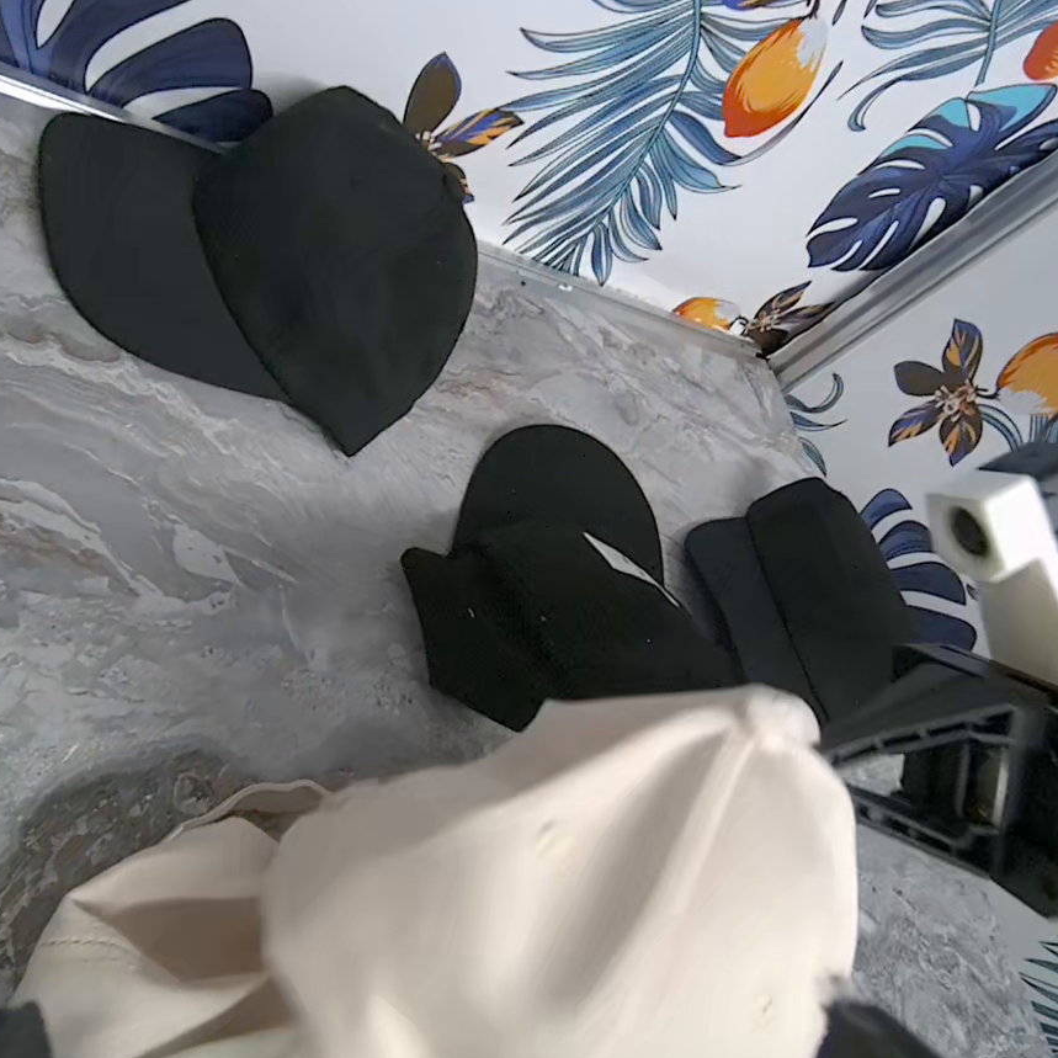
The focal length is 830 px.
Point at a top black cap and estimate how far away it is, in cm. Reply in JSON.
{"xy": [272, 262], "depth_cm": 41.4}
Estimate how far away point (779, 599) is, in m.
0.619
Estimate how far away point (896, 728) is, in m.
0.292
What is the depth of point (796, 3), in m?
0.527
